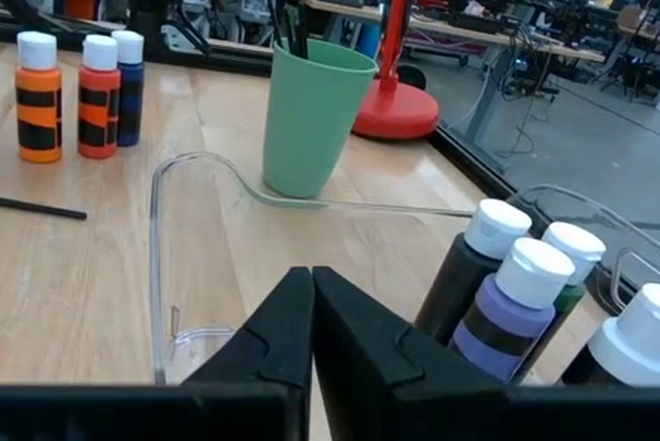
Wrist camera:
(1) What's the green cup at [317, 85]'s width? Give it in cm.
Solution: That'd be about 7.0 cm.
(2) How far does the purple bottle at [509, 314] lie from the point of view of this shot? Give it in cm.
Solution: I'd say 22.0 cm.
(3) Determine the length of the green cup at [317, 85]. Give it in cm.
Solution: It comes to about 13.3 cm.
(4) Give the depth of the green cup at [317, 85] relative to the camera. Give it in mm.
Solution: The depth is 370 mm.
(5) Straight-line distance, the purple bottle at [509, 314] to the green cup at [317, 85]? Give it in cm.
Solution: approx 21.7 cm
